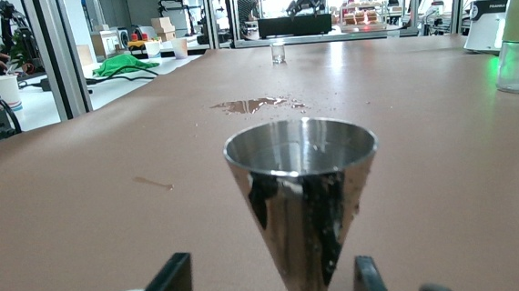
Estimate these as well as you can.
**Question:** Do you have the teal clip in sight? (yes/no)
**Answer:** no

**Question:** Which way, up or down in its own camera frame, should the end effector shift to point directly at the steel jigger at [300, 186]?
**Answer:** up

